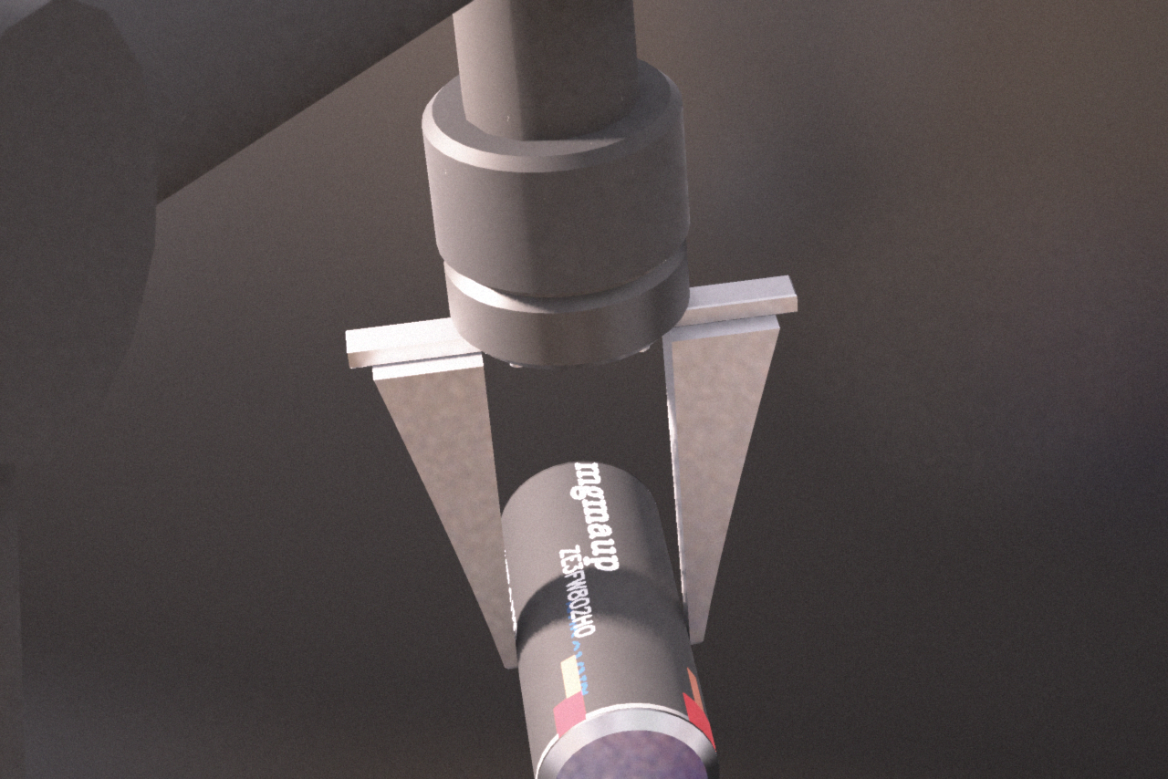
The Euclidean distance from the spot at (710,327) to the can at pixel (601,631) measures 9.8 cm.
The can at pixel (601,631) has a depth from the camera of 75.5 cm.
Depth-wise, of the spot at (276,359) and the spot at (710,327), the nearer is the spot at (710,327).
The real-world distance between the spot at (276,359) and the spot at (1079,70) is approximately 33.5 cm.
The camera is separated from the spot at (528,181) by 66.4 cm.
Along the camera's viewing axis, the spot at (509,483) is 102.1 cm out.
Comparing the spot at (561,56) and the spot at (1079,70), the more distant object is the spot at (1079,70).
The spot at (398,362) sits 72.2 cm from the camera.
